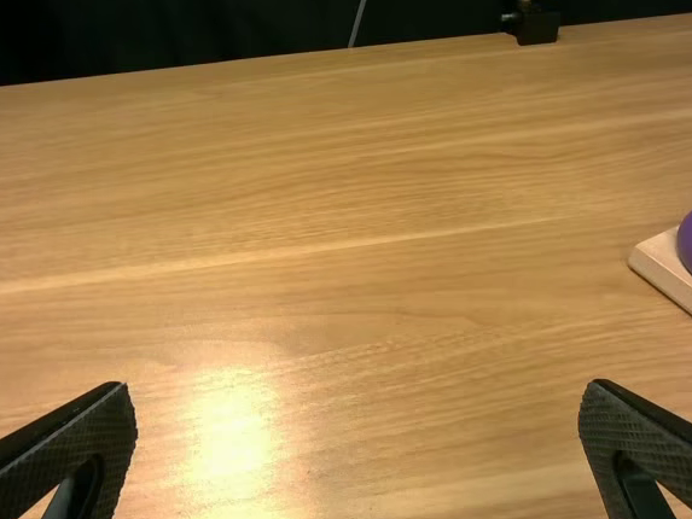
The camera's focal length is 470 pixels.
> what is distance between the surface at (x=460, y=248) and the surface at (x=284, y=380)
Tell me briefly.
I'd say 5.5 inches.
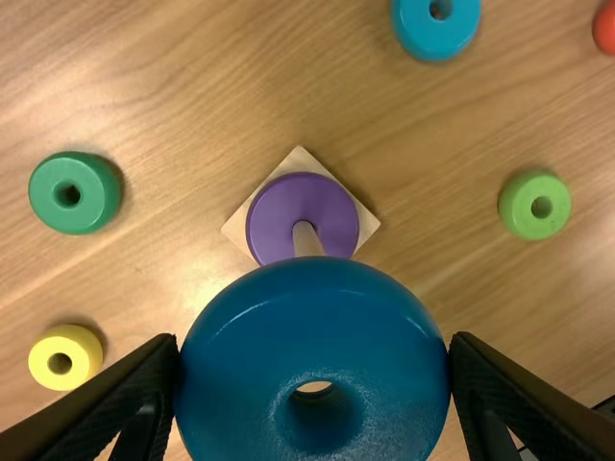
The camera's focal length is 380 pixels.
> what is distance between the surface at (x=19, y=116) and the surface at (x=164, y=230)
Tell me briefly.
I'd say 4.9 inches.
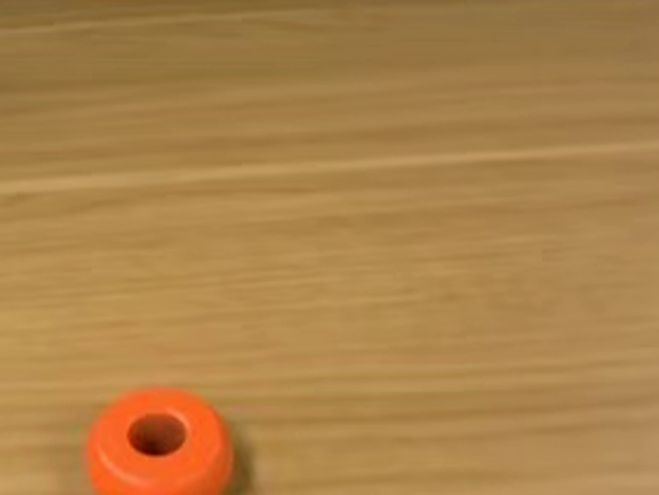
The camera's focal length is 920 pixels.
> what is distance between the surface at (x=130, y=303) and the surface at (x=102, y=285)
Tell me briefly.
I'd say 0.6 inches.
